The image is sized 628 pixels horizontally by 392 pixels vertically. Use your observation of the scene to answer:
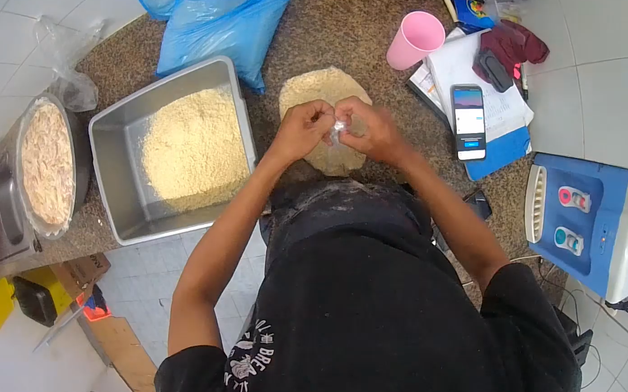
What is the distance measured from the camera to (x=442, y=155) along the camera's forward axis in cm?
58.6

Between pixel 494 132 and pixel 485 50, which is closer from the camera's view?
pixel 485 50

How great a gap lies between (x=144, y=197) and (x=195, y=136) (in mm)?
234

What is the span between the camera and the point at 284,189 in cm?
58.9

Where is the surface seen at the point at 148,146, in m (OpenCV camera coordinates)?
(-0.406, -0.126, 0.590)

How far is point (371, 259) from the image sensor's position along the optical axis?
1.049 feet

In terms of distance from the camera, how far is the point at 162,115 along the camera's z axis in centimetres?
57.2

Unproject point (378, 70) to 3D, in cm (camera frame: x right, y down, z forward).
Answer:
(13.7, -27.5, 55.2)

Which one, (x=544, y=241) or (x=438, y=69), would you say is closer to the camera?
(x=438, y=69)

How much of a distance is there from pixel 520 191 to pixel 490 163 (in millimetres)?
142

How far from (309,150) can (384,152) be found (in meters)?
0.12

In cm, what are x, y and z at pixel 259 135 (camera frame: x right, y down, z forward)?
(-11.9, -13.3, 59.5)

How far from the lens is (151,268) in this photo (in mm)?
1604

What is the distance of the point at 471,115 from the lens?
1.752 feet

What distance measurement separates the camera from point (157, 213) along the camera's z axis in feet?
2.04

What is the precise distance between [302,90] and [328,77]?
5.8 centimetres

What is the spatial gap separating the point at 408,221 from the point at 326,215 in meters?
0.13

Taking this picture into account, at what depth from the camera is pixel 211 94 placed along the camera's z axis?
22.12 inches

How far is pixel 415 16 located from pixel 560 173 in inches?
19.10

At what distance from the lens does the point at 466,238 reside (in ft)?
1.27
